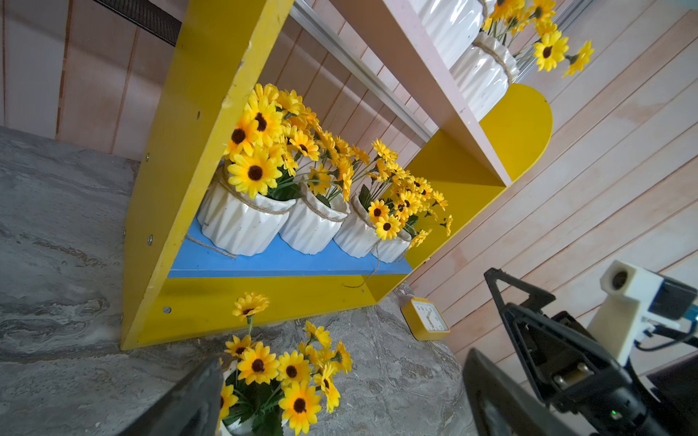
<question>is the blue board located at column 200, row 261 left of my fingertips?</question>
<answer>Yes</answer>
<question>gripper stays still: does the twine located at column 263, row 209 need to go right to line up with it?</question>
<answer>Yes</answer>
